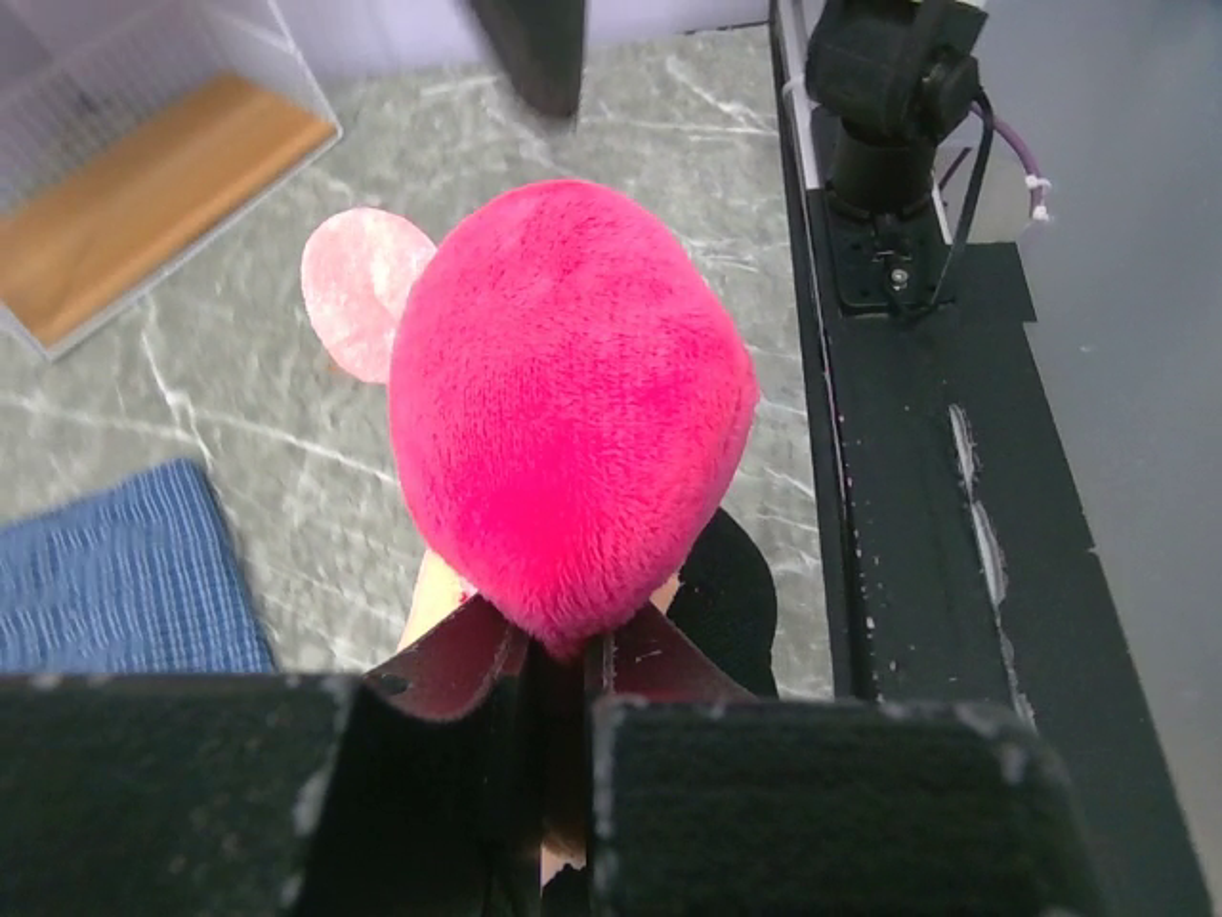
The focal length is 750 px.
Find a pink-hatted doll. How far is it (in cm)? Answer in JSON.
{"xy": [562, 363], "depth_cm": 9.6}
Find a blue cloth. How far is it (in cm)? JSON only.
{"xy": [121, 581], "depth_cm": 41.3}
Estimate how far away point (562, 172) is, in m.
0.583
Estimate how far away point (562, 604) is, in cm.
9.1
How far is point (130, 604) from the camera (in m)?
0.403
